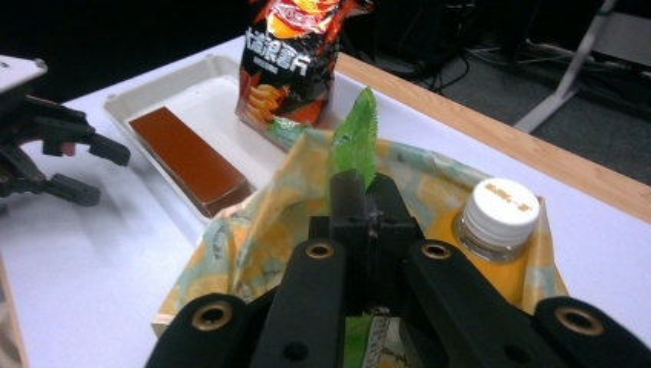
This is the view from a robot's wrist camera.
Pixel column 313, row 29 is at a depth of 13.8 inches.
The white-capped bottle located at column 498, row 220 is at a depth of 5.8 inches.
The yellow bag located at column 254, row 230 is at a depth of 9.4 inches.
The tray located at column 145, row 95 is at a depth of 19.9 inches.
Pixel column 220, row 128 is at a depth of 18.6 inches.
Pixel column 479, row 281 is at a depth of 2.5 inches.
